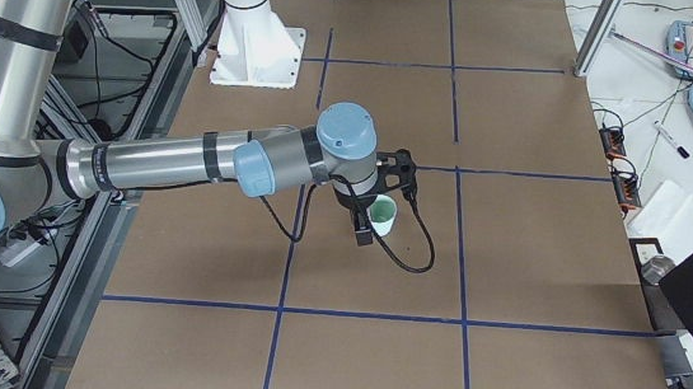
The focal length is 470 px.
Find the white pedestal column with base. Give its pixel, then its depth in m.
(257, 48), 1.383 m
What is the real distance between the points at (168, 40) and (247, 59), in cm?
150.7
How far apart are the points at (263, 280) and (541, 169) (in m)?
0.76
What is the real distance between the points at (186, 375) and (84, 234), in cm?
129.8
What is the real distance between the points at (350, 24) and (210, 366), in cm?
113.0
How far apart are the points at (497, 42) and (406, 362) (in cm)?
106.4
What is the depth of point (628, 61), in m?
1.64
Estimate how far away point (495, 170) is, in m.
1.24
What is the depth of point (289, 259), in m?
1.09
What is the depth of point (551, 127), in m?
1.32
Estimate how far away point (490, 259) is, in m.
1.09
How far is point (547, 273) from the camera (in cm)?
107.3
